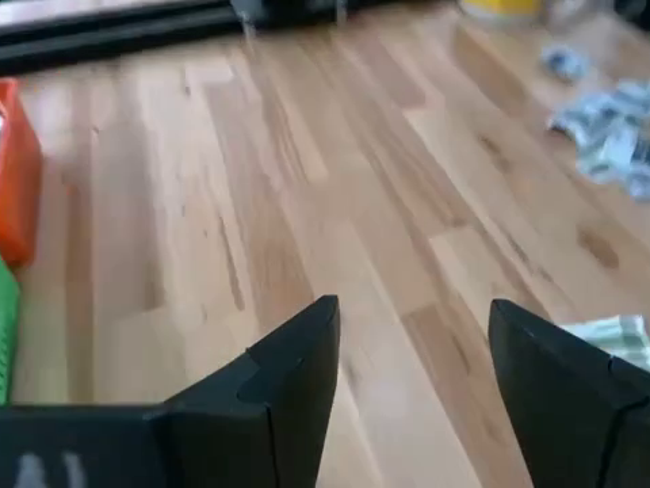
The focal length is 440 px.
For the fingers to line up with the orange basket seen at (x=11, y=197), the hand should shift 254 millimetres to the left.
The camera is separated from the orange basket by 283 millimetres.
